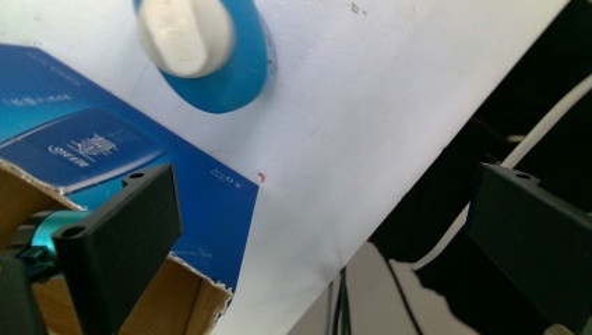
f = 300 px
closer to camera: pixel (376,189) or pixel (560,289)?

pixel (560,289)

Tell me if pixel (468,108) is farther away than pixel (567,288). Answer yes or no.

yes

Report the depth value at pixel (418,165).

0.330 metres

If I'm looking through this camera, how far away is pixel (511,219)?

0.082 metres

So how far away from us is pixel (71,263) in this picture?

0.058 metres

